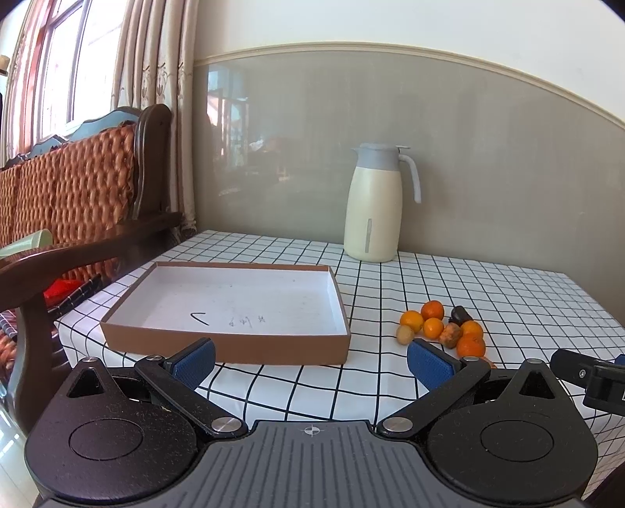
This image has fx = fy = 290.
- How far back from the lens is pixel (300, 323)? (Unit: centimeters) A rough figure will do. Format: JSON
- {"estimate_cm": 43}
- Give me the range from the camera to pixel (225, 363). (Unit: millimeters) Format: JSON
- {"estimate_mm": 341}
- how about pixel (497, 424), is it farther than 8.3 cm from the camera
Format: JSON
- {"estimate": false}
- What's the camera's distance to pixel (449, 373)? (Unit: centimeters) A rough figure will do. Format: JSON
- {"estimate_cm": 10}
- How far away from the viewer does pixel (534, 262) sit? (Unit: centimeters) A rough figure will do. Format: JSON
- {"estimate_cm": 69}
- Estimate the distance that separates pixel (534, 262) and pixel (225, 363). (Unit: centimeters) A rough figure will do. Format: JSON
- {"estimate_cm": 87}
